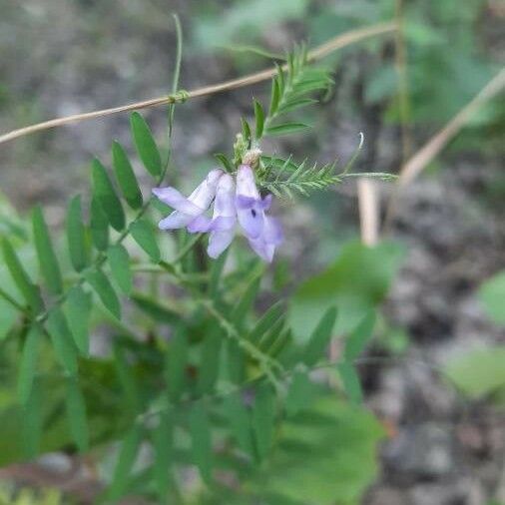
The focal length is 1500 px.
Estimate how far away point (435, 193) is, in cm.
67.3
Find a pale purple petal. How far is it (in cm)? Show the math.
Position in the image: (177, 201)
Opposite edges: (153, 188), (201, 213)
Apparent size = sqrt((201 - 153)^2 + (213 - 188)^2) = 54 px
Real size ≈ 1.0 cm
Depth = focal length * real size / apparent size = 1500 * 1.0 / 54 = 27.8 cm
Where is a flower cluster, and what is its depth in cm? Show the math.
Position in the image: (225, 212)
Opposite edges: (153, 193), (279, 227)
Apparent size = sqrt((279 - 153)^2 + (227 - 193)^2) = 131 px
Real size ≈ 2.5 cm
Depth = focal length * real size / apparent size = 1500 * 2.5 / 131 = 28.6 cm
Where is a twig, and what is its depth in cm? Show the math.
Position in the image: (368, 211)
Opposite edges: (365, 178), (370, 246)
Apparent size = sqrt((370 - 365)^2 + (246 - 178)^2) = 68 px
Real size ≈ 2.3 cm
Depth = focal length * real size / apparent size = 1500 * 2.3 / 68 = 50.7 cm
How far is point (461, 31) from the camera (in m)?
0.644
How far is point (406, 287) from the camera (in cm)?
62.8
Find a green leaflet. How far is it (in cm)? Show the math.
Position in the image: (163, 454)
Opposite edges: (162, 502), (164, 412)
Apparent size = sqrt((164 - 162)^2 + (502 - 412)^2) = 90 px
Real size ≈ 2.1 cm
Depth = focal length * real size / apparent size = 1500 * 2.1 / 90 = 35.0 cm
